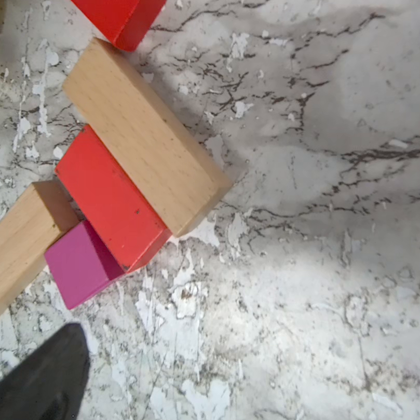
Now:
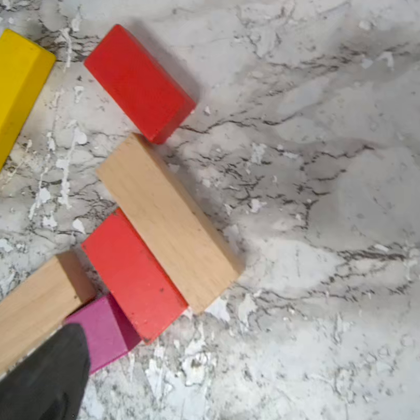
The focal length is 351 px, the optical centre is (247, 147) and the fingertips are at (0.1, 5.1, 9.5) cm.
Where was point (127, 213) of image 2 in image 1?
[96, 130]
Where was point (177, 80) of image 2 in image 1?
out of view
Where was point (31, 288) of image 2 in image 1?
[13, 219]
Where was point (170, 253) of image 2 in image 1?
[143, 169]
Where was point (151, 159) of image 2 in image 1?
[117, 66]
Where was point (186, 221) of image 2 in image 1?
[157, 130]
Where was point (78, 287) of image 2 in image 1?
[57, 217]
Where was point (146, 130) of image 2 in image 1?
[109, 33]
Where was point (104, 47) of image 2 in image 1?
out of view
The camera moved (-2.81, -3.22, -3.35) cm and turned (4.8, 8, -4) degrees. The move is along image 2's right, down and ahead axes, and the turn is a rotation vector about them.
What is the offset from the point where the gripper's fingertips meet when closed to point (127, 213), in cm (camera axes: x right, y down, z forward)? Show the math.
Same point in image 1: (96, 130)
Lens distortion: small
With the camera's turn undone = (96, 130) rotated by (-4.8, -8, 4) degrees = (35, 146)
Parallax in x = 35 − 127 = -92 px
Pixels from centre = 35 − 247 = -212 px
Depth = (focal length × move right − pixels from centre × move ahead) ÷ parallax = (351 × (-2.81) − (-212) × (-3.35)) ÷ (-92) = (-986.31 − 710.2) ÷ (-92) = -1696.51 ÷ (-92) = 18.4 cm
Right of the camera ≈ -6.3 cm
Down from the camera ≈ 3.3 cm
From the fingertips = (right, down, depth) − fingertips = (-6.3, 3.3, 18.4) − (0.1, 5.1, 9.5) = (-6.4, -1.8, 8.9) cm
Between the fingers? no
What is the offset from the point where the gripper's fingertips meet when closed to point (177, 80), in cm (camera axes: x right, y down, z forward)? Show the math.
Same point in image 1: out of view, so can't triangulate
Estimated depth ≈ 20.0 cm
Right of the camera ≈ -4.0 cm
Down from the camera ≈ -3.5 cm
From the fingertips = (right, down, depth) − fingertips = (-4.0, -3.5, 20.0) − (0.1, 5.1, 9.5) = (-4.1, -8.6, 10.5) cm
Between the fingers? no
